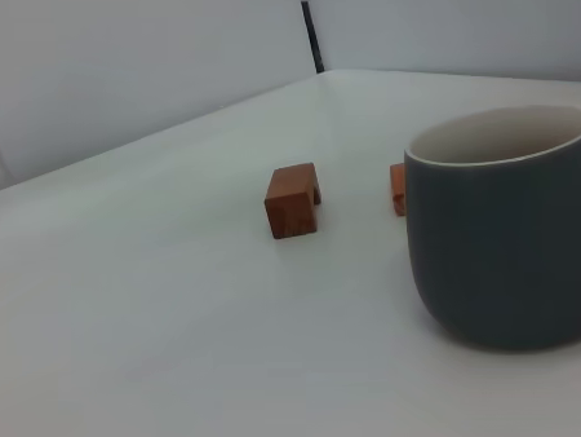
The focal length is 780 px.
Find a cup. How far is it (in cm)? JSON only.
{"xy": [520, 233], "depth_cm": 31.2}
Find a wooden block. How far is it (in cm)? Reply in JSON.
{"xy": [293, 194], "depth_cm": 50.0}
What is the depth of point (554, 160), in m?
0.30
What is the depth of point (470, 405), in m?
0.31
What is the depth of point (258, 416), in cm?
33.7
